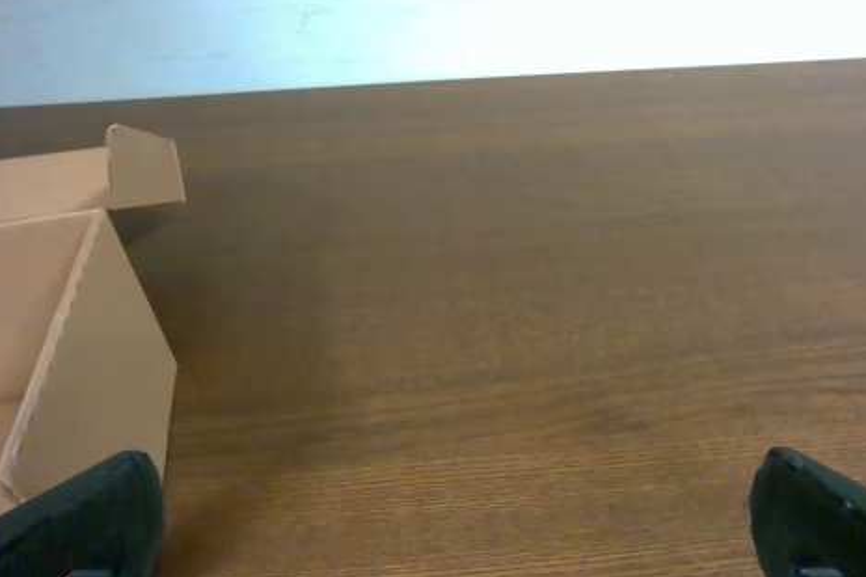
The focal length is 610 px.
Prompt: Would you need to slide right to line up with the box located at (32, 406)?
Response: Nope

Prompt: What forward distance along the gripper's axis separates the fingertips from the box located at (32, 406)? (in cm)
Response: Around 6.7cm forward.

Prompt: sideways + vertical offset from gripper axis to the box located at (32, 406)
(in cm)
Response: You'd move 12.5cm left and 4.1cm down.

